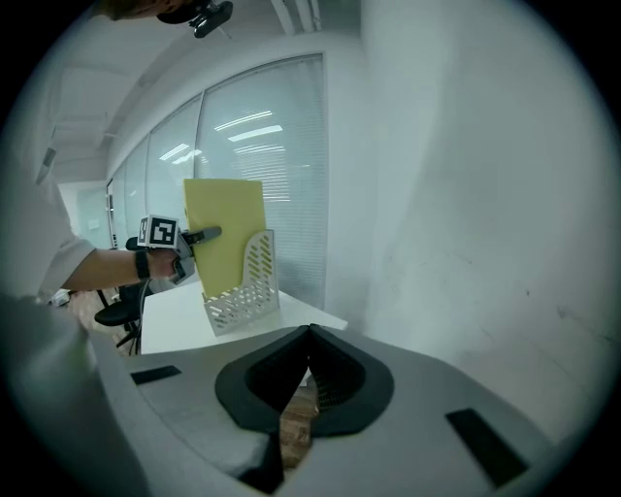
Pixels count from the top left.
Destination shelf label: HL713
Operator: Need to know the nearer one: the spot at pixel 427,142 or the spot at pixel 185,323.
Robot: spot at pixel 427,142
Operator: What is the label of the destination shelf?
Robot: The destination shelf label is HL713.
Operator: How far does the camera sit from the spot at pixel 240,244? I need it in cm. Leave out the unit.
Robot: 42.0
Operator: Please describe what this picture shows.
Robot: In a bright room with white walls and windows with blinds, a person uses a hand-held gripper to hold a flat yellow item at a white perforated file holder on a white table, while another gripper's jaws fill the foreground.
Operator: I want to know how far the spot at pixel 259,145 is from the spot located at 224,230. I need it in cm. Leave out the unit.
Robot: 84.2
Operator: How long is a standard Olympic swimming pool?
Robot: A standard Olympic swimming pool is 50 metres long.
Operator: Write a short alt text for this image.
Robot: A fisheye view of a hand-held gripper holding a flat yellow item at a white file holder on a table.
Operator: Find the distance between the spot located at 224,230 and the camera. I need it in cm. Leave out the unit.
Robot: 37.8
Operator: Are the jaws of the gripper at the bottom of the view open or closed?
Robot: The gripper's jaws look closed, with their tips meeting.
